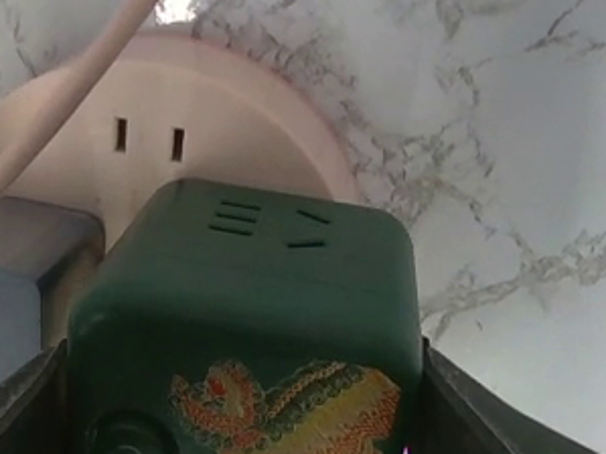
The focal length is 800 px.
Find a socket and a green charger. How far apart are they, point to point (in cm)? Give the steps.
Socket: pixel (183, 106), depth: about 17.0 cm
Green charger: pixel (246, 325), depth: about 12.1 cm
Difference in the image plane: about 4.5 cm
Depth difference = 17.0 - 12.1 = 4.9 cm
Total distance = sqrt(difference in the image plane^2 + depth difference^2) = sqrt(4.5^2 + 4.9^2) = 6.7 cm
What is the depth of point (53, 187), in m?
0.185
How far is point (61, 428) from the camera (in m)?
0.133
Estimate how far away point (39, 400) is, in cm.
11.9
